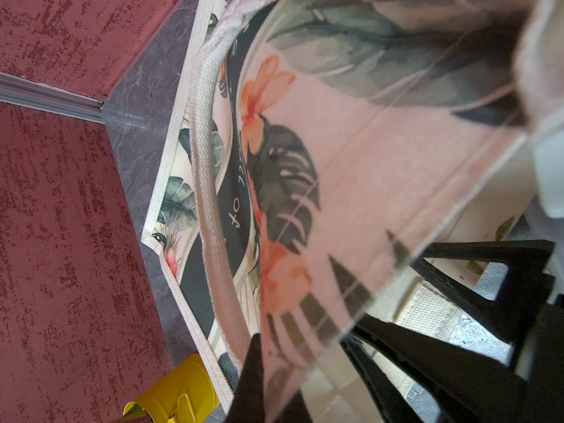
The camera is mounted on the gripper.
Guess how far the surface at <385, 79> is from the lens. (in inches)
2.7
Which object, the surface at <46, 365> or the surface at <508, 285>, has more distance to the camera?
surface at <46, 365>
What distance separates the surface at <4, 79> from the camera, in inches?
15.7
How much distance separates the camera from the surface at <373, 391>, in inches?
4.7
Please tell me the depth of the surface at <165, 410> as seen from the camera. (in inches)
12.6
